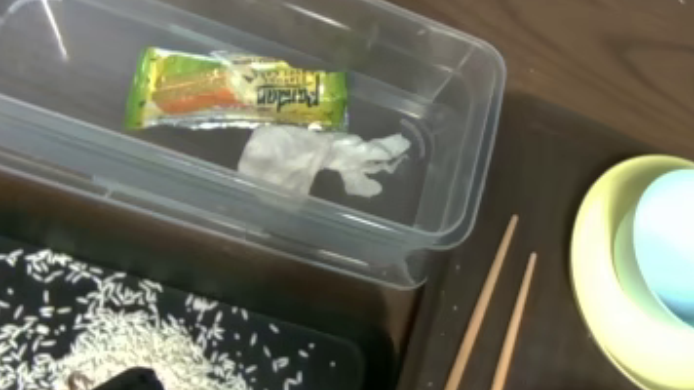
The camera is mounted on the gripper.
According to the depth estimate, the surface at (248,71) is 0.429 metres from the camera.
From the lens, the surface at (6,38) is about 0.427 metres away.
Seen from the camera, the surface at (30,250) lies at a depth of 0.388 metres.
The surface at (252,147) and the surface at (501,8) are 0.251 metres apart.
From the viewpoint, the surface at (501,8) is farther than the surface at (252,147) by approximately 0.115 metres.
